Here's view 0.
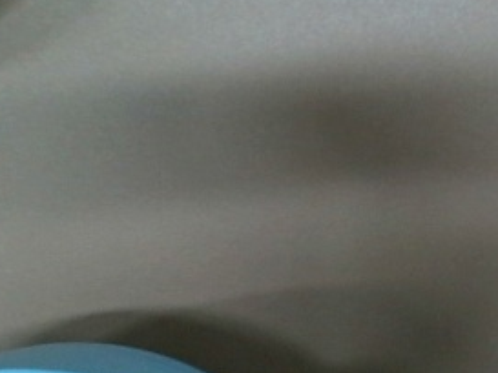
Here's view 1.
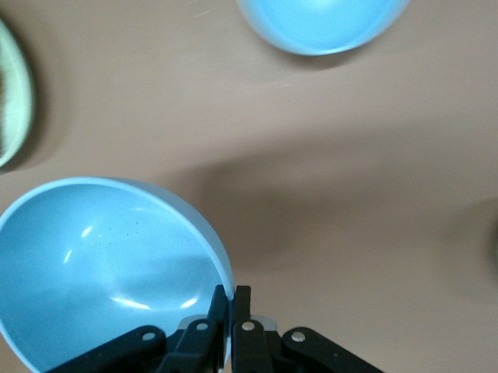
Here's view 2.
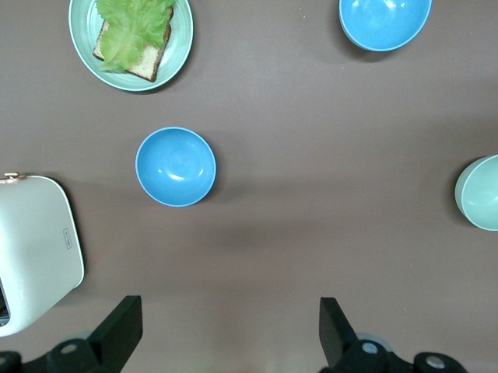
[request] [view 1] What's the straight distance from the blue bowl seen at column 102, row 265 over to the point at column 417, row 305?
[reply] 35.7 cm
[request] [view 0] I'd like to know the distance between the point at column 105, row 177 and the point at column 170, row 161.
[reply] 1.8 cm
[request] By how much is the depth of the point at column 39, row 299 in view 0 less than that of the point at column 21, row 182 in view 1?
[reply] 14.0 cm
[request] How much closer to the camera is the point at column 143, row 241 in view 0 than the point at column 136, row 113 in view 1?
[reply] 12.0 cm
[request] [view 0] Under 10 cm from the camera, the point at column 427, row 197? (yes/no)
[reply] no
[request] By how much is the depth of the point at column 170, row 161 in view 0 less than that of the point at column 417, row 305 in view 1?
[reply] 16.9 cm
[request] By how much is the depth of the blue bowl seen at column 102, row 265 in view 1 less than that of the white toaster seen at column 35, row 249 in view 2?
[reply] 27.1 cm
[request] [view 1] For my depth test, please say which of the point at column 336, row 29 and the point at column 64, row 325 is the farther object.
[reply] the point at column 336, row 29
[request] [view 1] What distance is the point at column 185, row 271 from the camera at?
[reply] 19.6 cm
